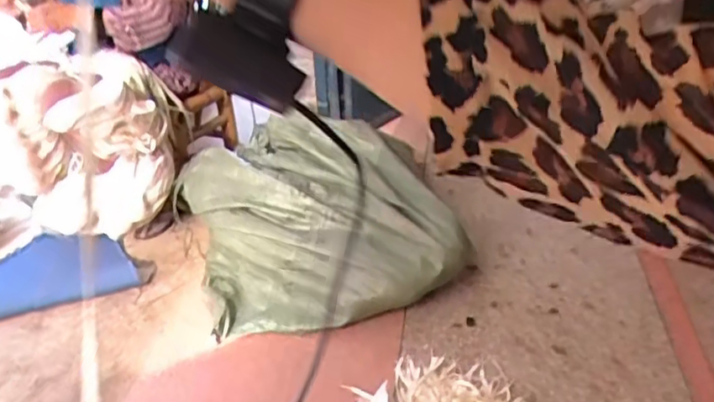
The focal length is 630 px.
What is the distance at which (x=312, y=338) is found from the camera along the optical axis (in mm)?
1307

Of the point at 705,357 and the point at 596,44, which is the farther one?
the point at 705,357

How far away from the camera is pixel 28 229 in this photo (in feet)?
5.599

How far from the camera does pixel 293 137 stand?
153.5 centimetres

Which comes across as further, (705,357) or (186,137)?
(186,137)

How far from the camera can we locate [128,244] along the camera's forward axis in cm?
163.7

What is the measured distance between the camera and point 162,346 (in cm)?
135.1

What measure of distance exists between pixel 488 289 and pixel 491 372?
27.1 cm

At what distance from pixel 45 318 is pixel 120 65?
0.634 metres

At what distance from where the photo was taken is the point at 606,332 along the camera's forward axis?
4.254ft

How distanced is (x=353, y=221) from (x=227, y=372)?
0.418 metres

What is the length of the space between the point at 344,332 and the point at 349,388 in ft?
0.417

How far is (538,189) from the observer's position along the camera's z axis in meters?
0.321

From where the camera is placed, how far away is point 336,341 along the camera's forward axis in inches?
49.17

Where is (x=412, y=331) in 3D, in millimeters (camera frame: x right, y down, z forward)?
(118, 275, 1321)

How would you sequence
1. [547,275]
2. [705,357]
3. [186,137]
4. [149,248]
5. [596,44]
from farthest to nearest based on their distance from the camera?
[186,137] > [149,248] > [547,275] > [705,357] > [596,44]

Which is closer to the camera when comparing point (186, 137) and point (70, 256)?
point (70, 256)

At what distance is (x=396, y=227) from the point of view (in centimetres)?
139.9

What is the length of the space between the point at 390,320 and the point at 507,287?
12.94 inches

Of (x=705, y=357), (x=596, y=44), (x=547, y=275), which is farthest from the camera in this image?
(x=547, y=275)

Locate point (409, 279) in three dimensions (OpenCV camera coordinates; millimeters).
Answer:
(109, 164, 1305)

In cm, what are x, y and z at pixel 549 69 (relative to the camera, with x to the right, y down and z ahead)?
(8.5, -5.8, 27.6)

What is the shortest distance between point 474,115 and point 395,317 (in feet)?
3.498
